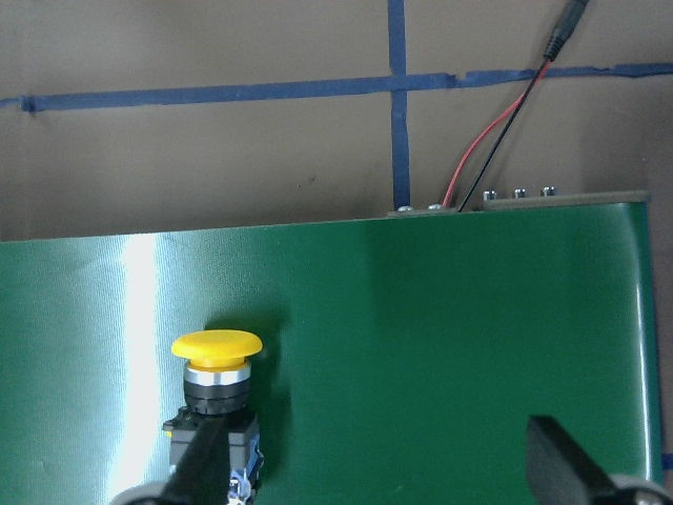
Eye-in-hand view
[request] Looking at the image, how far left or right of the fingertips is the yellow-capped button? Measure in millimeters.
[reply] left by 71
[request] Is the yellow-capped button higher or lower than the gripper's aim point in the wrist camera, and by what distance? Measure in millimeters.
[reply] up by 8
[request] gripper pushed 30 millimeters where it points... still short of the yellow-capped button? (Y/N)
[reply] Y.
